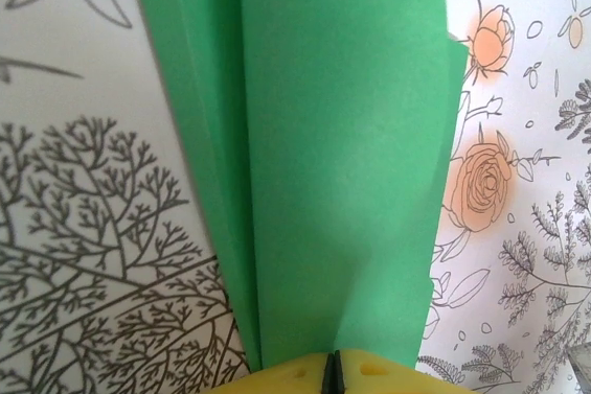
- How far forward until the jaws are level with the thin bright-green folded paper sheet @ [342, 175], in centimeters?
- 0.9 cm.
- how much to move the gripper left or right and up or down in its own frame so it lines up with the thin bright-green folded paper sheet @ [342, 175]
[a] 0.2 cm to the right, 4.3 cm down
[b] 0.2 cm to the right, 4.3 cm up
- [b] 0.2 cm to the right, 4.3 cm up
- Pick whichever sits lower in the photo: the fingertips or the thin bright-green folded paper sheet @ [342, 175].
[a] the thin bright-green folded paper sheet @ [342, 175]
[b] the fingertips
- [b] the fingertips
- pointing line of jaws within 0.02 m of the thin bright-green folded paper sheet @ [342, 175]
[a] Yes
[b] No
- [b] No
